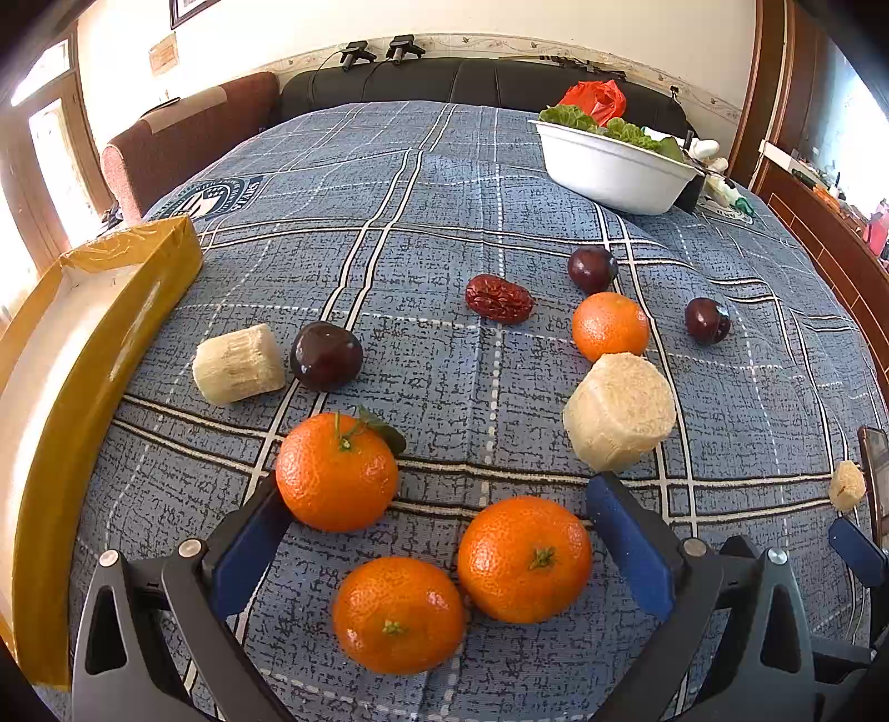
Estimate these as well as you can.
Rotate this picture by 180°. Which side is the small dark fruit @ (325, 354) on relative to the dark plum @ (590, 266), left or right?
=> right
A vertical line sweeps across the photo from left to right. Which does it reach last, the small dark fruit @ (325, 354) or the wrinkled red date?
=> the wrinkled red date
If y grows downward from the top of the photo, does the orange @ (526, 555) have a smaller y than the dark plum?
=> no
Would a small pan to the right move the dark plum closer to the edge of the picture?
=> no
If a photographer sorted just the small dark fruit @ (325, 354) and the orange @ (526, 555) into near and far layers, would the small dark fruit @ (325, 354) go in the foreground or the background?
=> the background
